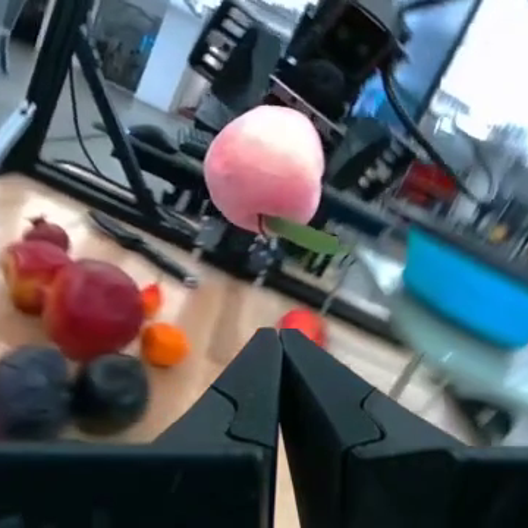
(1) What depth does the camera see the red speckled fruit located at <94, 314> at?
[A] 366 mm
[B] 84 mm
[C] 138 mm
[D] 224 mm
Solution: A
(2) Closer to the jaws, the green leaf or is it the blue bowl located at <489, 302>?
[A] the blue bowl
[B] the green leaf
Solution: B
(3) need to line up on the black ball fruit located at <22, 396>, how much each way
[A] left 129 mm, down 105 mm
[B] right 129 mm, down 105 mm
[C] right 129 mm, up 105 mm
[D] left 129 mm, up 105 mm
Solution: A
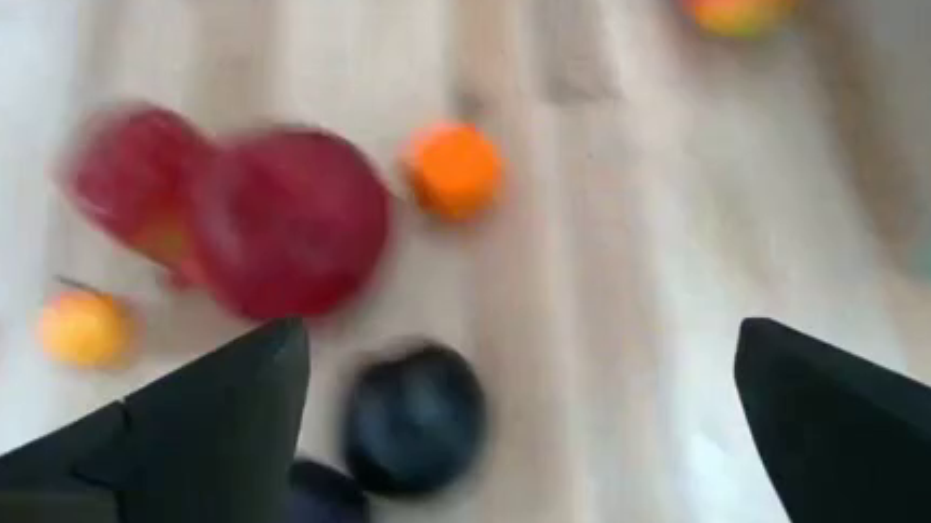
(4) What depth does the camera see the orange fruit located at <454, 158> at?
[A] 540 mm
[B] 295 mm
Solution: B
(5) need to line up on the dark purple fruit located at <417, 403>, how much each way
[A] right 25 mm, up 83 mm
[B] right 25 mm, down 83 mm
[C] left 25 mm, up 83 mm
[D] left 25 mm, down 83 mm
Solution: D
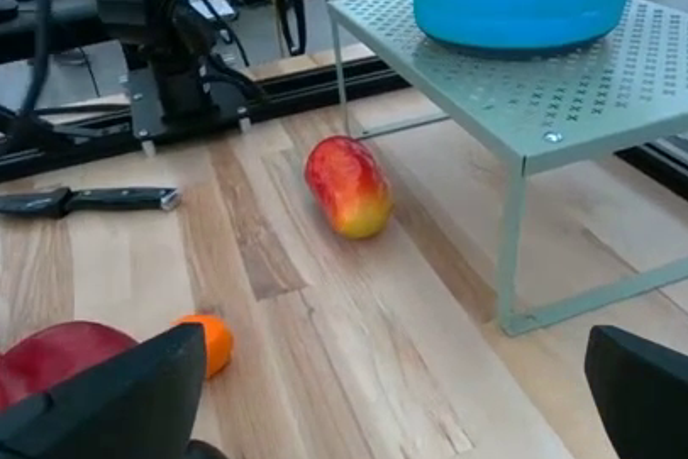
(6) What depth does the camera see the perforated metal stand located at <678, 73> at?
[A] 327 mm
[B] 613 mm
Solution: A
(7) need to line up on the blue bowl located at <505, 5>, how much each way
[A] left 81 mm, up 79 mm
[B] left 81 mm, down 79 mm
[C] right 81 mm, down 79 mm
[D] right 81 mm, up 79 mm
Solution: D
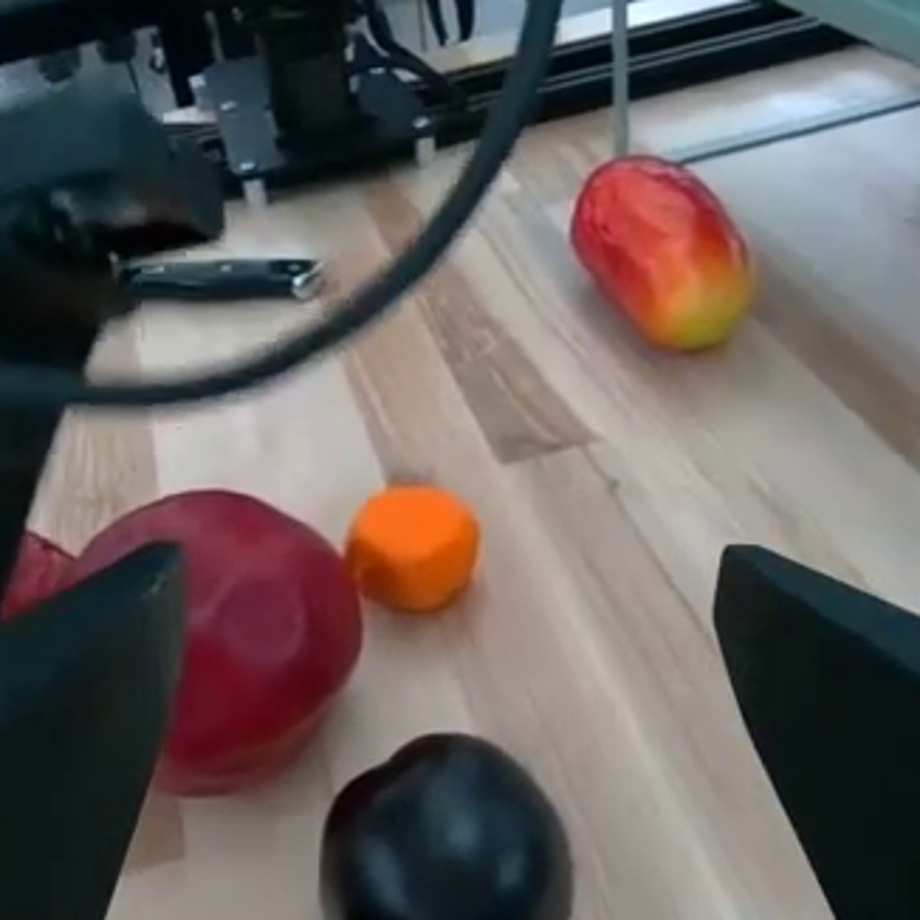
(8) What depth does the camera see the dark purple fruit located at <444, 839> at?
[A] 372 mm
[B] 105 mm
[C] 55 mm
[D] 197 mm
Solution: D
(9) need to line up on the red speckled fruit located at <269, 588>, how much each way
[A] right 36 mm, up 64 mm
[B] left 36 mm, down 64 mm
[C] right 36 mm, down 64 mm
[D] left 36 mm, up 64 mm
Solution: B
